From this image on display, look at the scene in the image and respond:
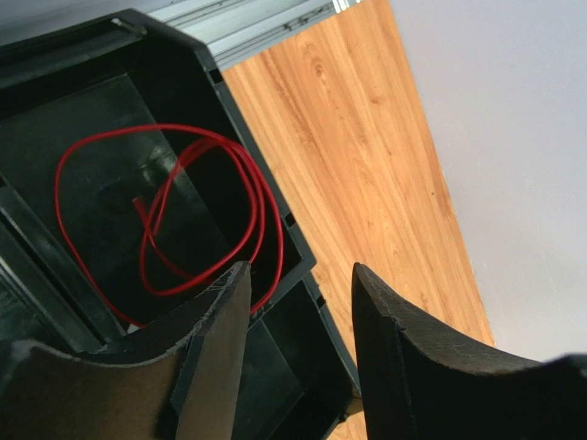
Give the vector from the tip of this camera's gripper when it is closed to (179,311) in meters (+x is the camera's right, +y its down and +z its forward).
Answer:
(-0.030, 0.001, -0.054)

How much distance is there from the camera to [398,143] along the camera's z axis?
1.502ft

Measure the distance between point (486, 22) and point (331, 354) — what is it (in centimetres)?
36.0

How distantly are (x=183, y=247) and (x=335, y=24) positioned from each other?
263 millimetres

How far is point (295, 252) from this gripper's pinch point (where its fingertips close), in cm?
9.2

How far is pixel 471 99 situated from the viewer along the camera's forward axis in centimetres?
45.0

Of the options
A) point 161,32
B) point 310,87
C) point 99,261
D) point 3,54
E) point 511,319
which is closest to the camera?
point 3,54

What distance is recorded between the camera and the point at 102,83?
242 millimetres

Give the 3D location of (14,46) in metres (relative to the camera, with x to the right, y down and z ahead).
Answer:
(-0.131, -0.082, 0.189)

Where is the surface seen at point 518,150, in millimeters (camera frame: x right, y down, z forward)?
(260, -81, 449)

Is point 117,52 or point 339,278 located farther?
point 339,278

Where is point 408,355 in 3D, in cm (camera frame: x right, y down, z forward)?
(2.1, 2.4, 7.0)

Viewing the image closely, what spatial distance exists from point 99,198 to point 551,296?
56.8 cm

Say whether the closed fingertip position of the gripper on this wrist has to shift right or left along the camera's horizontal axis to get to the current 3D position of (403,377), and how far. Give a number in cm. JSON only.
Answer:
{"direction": "right", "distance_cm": 1.7}

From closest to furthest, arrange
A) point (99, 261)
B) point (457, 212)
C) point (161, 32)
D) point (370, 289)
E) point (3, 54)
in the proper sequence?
1. point (370, 289)
2. point (3, 54)
3. point (161, 32)
4. point (99, 261)
5. point (457, 212)

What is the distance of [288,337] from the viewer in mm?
314

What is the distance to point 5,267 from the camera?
5.80 inches

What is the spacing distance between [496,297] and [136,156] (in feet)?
1.827

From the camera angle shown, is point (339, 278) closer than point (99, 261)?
No

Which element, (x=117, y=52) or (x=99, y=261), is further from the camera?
(x=99, y=261)

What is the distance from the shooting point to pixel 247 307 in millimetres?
135

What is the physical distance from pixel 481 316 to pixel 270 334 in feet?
1.415

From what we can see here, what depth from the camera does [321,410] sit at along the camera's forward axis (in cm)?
33.8

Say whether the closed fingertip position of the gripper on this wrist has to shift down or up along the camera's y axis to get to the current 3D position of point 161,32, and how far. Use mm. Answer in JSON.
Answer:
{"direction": "up", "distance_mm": 120}

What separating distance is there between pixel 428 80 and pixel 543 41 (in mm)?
124

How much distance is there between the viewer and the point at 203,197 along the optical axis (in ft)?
0.922

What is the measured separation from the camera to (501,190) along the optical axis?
492mm
